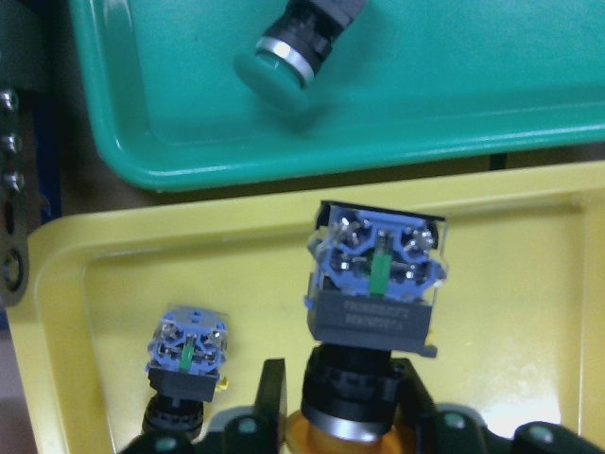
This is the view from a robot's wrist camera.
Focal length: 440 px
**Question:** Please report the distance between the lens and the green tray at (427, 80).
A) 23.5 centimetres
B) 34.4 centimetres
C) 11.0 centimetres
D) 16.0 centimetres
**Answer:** A

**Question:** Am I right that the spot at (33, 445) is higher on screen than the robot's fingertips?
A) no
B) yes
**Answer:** A

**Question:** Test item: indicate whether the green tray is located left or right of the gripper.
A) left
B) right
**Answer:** B

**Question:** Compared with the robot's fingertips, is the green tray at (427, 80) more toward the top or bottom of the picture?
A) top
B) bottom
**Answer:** A

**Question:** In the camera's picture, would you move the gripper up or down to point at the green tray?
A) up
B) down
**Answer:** A

